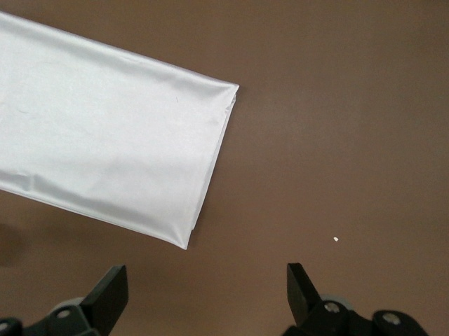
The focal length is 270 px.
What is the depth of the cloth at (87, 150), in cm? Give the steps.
Physical size ~ 34.6 cm
Endpoints: (69, 210), (119, 49)
Size in the image = sqrt((119 - 69)**2 + (210 - 49)**2) = 169 px
Distance = focal length * physical size / size in the image = 270 * 34.6 / 169 = 55.3 cm
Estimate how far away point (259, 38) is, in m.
0.536
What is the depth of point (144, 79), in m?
0.543
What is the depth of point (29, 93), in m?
0.548
